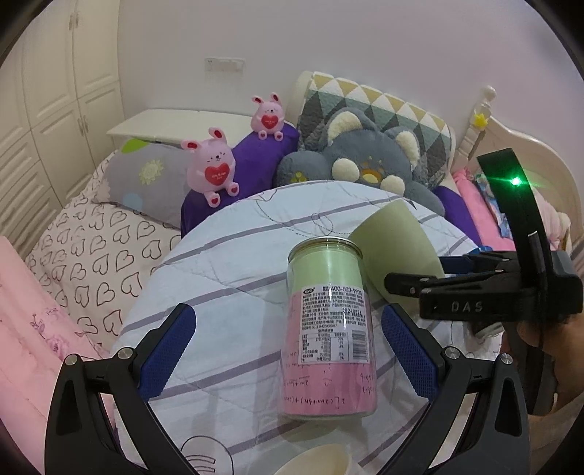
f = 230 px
(1) What's the camera-distance offset of the grey plush located at (365, 161) beyond the striped quilt located at (226, 255) in centimetres?
Solution: 49.4
(2) Give me the depth of the purple cushion located at (256, 157). In centimetres, please.
Solution: 62.5
(3) Compare the depth of the surface at (135, 273) and the surface at (253, 80). Which is farther?
Solution: surface at (253, 80)
(4) Can you tell if the surface at (401, 374) is more than 8 cm away from the camera? Answer yes or no.
Solution: Yes
(5) camera to the surface at (135, 313) distance pls
In centimetres, please.
Solution: 16.8
(6) Find the depth of the surface at (473, 220). In centimetres, please.
Solution: 66.4
(7) Which sits closer to the camera, the surface at (162, 108) or the surface at (259, 408), in this frame?
Solution: surface at (259, 408)
(8) How far do you reckon the surface at (135, 313) is from the grey plush located at (365, 161) in centimetres?
Solution: 76.8
